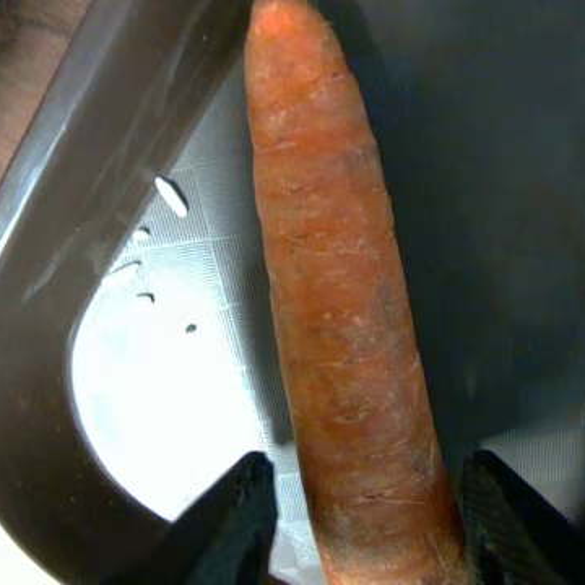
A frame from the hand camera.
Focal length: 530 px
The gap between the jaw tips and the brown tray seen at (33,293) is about 63 mm.
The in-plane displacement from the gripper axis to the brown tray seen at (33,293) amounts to 53 mm to the left and 35 mm up.
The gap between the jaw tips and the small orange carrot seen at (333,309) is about 38 mm.
